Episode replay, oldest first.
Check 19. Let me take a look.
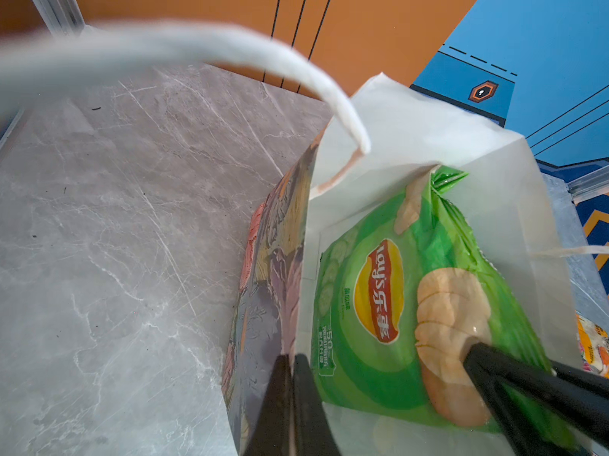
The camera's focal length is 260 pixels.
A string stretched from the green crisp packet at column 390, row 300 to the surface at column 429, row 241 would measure 4.9cm.
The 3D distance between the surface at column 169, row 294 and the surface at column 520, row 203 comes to 36.2cm.
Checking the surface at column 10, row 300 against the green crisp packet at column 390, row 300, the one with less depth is the green crisp packet at column 390, row 300.
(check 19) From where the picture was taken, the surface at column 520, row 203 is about 17.6cm away.
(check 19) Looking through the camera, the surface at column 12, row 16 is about 33.3cm away.
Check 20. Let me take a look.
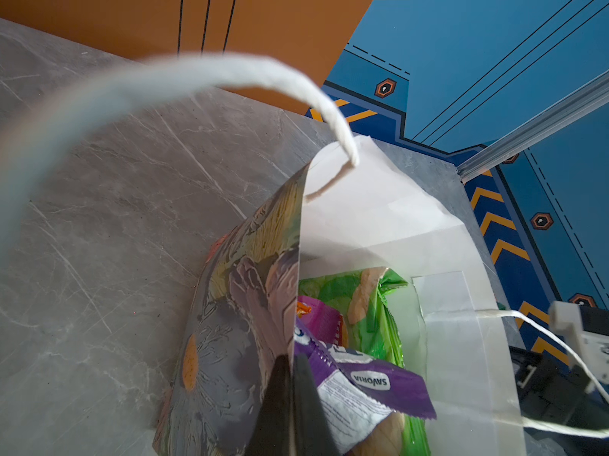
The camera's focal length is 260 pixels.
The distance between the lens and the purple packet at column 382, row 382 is 16.4cm.
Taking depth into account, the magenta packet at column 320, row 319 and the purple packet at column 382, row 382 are 11.3cm apart.
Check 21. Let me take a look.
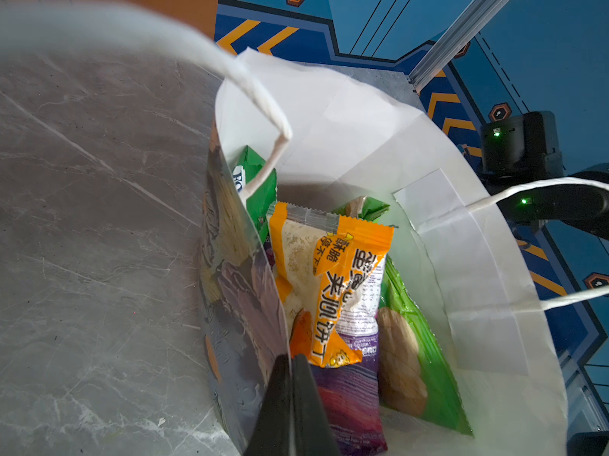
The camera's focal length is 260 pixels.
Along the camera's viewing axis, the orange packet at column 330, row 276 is 15.6cm out.
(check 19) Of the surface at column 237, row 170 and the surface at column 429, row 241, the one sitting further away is the surface at column 237, row 170.
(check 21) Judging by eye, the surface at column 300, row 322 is 16.1cm from the camera.
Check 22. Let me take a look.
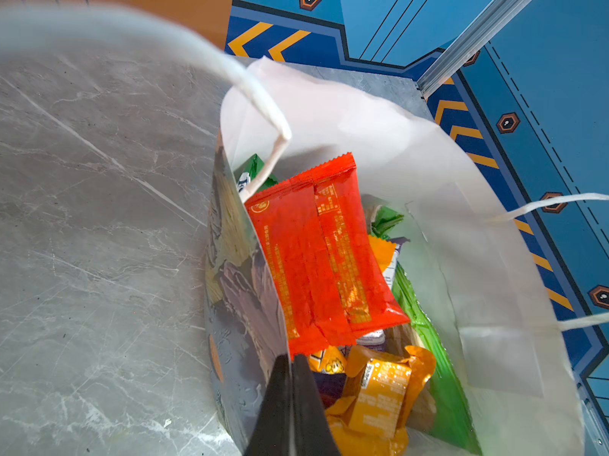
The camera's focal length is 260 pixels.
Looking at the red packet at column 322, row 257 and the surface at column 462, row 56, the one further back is the surface at column 462, row 56.
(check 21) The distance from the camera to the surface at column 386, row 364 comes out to 20.4cm.
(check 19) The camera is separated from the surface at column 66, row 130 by 34.6cm.
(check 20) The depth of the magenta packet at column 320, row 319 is 27.2cm.
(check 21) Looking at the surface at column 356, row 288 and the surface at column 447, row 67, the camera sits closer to the surface at column 356, row 288.
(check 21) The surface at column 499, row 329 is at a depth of 19.8cm.
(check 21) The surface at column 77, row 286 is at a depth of 27.4cm.
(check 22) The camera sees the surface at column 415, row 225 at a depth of 21.2cm.
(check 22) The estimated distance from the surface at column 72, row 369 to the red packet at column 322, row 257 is 29.4cm.
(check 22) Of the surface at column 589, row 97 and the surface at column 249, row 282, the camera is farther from the surface at column 589, row 97.
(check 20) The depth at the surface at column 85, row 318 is 27.4cm.
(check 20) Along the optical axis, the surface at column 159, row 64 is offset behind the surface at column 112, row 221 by 12.8cm.
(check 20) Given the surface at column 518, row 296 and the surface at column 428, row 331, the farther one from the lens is the surface at column 518, row 296.
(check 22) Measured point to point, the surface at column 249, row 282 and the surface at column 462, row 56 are 83.7cm apart.
